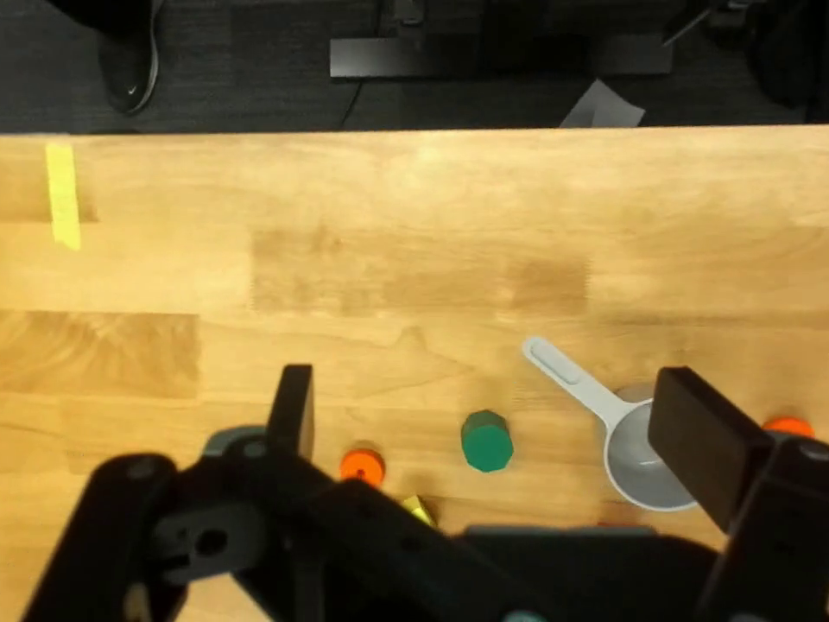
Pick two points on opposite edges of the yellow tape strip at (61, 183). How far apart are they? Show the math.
True span ≈ 8.5 cm
Endpoints: (58, 144), (67, 246)
Span in the image = √((67 - 58)² + (246 - 144)²) = 102 px
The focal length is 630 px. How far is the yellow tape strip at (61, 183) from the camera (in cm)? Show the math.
Depth = focal length × true span / span in the image = 630 × 8.5 / 102 = 52.5 cm
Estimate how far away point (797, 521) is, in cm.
9.0
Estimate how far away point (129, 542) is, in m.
0.090
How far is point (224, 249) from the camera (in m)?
0.523
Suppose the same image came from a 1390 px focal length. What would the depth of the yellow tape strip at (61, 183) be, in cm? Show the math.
Depth = focal length × true span / span in the image = 1390 × 8.5 / 102 = 115.8 cm
